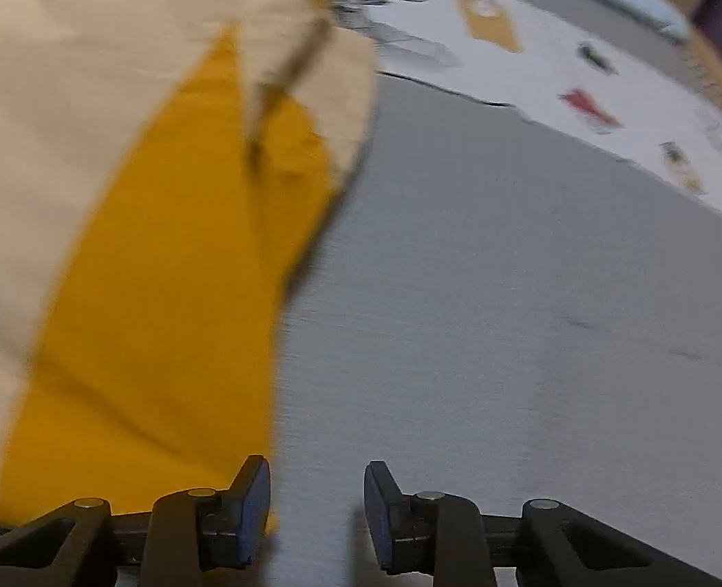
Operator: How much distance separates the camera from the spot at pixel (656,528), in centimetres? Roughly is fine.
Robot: 22
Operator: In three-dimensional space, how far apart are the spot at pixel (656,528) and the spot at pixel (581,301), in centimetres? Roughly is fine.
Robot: 14
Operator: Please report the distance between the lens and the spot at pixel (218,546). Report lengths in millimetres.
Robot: 84
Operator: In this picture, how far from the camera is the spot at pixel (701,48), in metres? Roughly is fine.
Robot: 0.80
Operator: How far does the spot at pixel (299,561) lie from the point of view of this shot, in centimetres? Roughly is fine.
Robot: 17
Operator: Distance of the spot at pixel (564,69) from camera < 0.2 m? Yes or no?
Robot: No.
